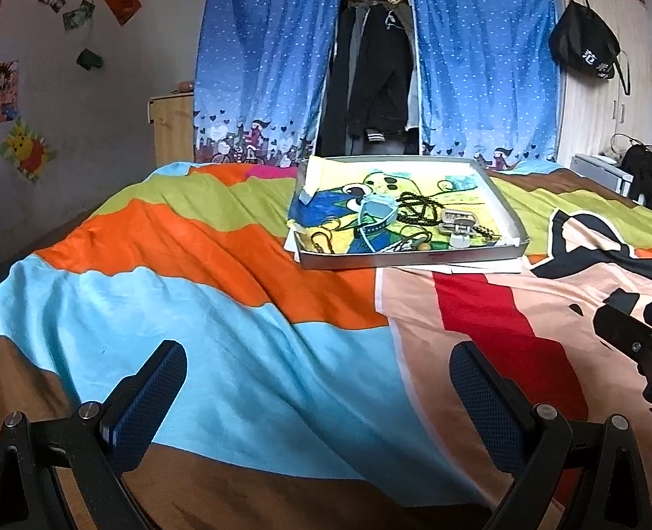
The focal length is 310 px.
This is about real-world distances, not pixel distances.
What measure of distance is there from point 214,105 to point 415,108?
0.91 m

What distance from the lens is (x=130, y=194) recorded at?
52.7cm

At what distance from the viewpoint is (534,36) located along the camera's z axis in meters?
0.82

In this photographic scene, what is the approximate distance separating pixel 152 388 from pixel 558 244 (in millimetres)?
611

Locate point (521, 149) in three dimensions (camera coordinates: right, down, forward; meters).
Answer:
(0.820, -0.470, 1.050)

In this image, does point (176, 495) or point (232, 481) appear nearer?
point (176, 495)

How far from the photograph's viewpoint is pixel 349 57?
1.07 m

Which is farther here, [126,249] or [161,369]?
[126,249]

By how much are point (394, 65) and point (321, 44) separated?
320 millimetres

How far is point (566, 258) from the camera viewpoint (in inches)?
17.23

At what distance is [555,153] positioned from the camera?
103.6cm

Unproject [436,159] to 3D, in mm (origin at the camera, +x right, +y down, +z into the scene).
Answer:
(221, -206, 567)

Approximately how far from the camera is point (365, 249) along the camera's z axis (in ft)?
1.45

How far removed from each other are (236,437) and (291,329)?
0.434 ft

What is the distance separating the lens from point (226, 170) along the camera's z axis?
73.3cm

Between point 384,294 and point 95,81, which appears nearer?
point 384,294

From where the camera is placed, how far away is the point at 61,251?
0.39 meters

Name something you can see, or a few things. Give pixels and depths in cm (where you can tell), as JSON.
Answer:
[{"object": "dark beaded necklace", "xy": [417, 211]}, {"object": "light blue watch", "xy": [376, 211], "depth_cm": 47.3}, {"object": "multicoloured bedspread", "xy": [211, 317], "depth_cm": 27.8}, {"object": "shallow grey tray", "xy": [415, 261], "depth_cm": 41.8}]
